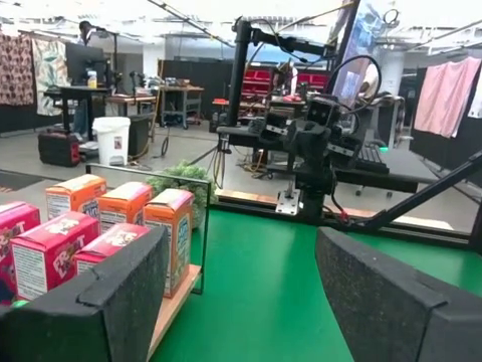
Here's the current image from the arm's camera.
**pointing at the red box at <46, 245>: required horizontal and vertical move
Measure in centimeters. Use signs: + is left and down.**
[+15.8, +9.3]

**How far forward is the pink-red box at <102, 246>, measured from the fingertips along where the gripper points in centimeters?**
14.6

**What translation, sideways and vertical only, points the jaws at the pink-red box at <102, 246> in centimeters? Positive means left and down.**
[+10.6, +9.0]

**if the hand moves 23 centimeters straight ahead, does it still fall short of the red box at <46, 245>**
no

